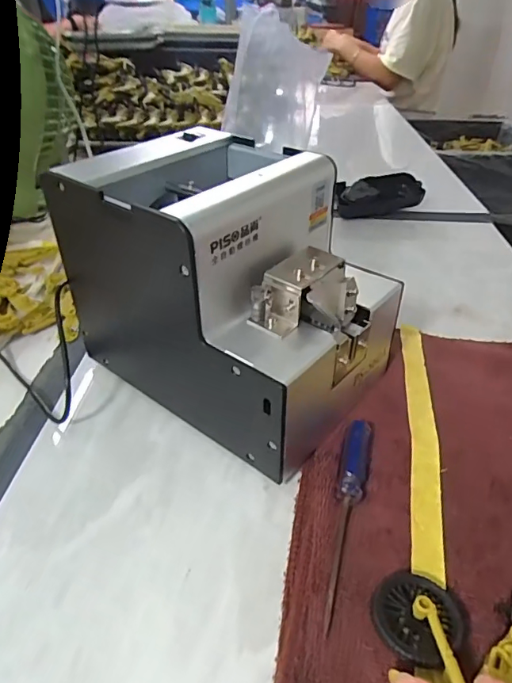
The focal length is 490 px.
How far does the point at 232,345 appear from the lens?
0.835 feet

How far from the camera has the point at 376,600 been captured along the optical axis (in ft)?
0.706

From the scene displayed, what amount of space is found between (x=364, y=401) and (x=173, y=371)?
13.0 centimetres

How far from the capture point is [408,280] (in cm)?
46.0

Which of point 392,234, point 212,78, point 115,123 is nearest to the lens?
point 392,234

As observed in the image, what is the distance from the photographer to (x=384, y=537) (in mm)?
246

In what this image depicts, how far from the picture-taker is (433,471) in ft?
0.901

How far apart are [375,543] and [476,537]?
51 mm

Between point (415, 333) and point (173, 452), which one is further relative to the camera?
point (415, 333)

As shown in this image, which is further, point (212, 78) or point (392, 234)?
point (212, 78)

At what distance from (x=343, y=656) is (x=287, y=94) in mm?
1098

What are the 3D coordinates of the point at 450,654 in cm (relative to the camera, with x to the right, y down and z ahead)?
(7.5, 12.1, 18.9)

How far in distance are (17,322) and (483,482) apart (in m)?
0.345

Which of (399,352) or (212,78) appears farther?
(212,78)

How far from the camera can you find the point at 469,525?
25.0 cm

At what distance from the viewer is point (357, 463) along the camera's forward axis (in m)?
0.270

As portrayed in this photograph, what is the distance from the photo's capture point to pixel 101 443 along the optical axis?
304 mm

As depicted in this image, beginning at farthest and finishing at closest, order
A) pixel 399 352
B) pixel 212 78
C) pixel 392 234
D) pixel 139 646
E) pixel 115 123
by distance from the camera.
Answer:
pixel 212 78 > pixel 115 123 > pixel 392 234 > pixel 399 352 > pixel 139 646

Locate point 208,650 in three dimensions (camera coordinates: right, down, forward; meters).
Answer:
(-0.021, 0.135, 0.213)

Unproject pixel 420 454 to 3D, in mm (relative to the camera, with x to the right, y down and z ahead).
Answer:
(96, 66, 285)

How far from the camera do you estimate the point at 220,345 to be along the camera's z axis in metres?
0.255

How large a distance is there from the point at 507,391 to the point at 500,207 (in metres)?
1.101

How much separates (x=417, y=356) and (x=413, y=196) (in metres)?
0.296
